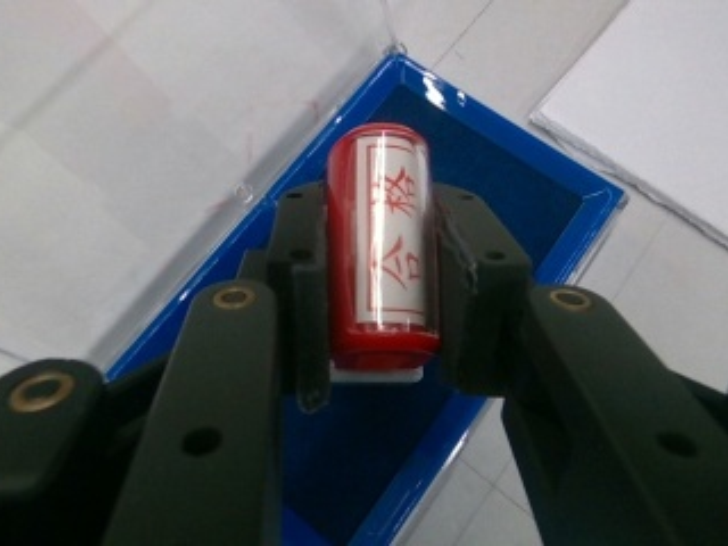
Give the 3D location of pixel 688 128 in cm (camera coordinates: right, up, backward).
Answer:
(10.6, 4.7, -16.5)

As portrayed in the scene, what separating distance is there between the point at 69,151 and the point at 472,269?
14.6 centimetres

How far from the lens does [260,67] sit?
0.562 feet

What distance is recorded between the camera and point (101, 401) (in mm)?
62

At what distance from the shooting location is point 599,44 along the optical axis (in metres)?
0.173

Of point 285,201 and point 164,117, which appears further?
point 164,117

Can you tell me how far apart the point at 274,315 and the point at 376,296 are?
0.025 m

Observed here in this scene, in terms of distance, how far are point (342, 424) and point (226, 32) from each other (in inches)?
5.59

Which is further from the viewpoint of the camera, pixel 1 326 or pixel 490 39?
pixel 490 39

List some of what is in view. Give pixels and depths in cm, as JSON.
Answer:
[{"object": "blue-lined case", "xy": [494, 171], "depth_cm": 14.7}, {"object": "red cylindrical stamp", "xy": [383, 244], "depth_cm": 9.8}]

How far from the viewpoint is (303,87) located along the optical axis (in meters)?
0.168

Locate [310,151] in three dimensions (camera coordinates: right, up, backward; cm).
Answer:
(-1.6, 3.6, -14.4)

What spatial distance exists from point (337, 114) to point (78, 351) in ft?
0.345

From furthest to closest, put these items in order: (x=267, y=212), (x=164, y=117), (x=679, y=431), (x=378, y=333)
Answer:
(x=164, y=117) → (x=267, y=212) → (x=378, y=333) → (x=679, y=431)

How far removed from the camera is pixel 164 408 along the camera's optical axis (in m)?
0.056

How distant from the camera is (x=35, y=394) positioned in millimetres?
59

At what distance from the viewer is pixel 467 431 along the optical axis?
0.414ft

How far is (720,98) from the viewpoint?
169 millimetres
